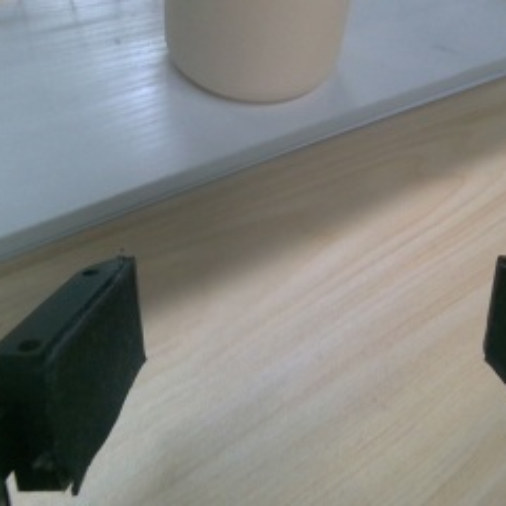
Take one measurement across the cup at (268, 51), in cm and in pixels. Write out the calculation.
Real size: about 7.7 cm
Endpoints: (169, 51), (338, 51)
Apparent size = 338 - 169 = 169 px
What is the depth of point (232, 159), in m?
0.20
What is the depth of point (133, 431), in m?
0.14
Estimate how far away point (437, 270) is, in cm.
19.0
